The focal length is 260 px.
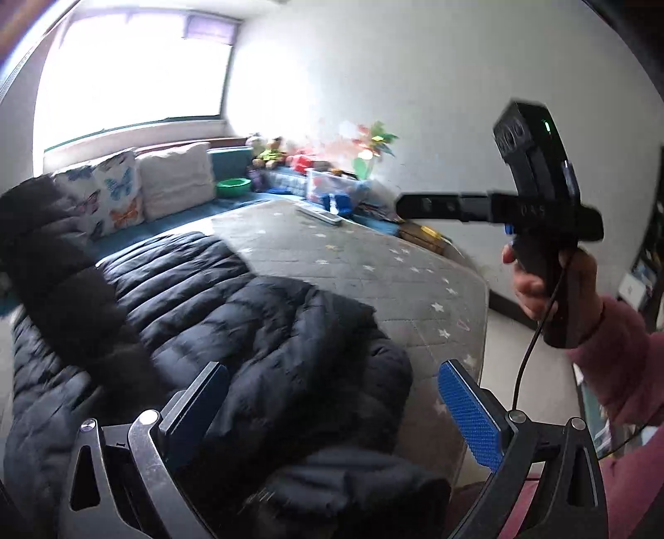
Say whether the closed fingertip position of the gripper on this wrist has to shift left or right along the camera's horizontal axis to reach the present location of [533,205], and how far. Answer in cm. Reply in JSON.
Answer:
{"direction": "right", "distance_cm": 14.0}

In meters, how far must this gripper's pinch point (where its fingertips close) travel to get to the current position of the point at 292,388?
0.098

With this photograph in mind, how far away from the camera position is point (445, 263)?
57.5 cm

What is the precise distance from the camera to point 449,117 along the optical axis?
122.9 centimetres

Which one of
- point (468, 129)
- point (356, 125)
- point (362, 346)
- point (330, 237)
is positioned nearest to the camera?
point (362, 346)

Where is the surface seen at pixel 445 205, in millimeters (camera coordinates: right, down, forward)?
(85, -58, 168)

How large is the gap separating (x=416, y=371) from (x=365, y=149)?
5.289 feet

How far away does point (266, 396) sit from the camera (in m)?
0.192

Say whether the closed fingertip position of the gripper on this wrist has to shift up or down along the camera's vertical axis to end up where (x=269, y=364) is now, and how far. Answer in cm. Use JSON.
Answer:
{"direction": "down", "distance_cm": 3.9}

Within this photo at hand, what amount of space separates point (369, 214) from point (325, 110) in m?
0.954

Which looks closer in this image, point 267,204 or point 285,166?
point 267,204

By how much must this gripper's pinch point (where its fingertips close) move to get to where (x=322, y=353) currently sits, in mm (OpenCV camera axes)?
(-8, 33, 117)

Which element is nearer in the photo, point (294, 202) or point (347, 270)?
point (347, 270)

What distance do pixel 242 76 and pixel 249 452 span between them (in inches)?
116.79

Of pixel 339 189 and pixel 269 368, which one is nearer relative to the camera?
pixel 269 368

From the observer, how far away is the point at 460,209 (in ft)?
0.532

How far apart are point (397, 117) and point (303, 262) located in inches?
59.22

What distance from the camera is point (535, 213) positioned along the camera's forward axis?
0.128m

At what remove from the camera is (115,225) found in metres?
1.094

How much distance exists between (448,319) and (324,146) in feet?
5.966

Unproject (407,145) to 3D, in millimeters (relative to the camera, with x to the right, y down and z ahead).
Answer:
(512, -935, 1472)

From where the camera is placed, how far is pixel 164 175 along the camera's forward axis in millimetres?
1290

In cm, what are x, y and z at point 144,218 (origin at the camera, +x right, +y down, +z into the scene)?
(-120.4, -42.5, 127.9)

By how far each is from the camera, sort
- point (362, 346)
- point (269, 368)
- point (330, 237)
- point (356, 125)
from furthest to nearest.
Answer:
1. point (356, 125)
2. point (330, 237)
3. point (362, 346)
4. point (269, 368)

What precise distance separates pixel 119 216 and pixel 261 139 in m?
1.436

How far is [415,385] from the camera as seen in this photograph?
0.289 m

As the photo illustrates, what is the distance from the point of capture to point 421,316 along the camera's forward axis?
396 millimetres
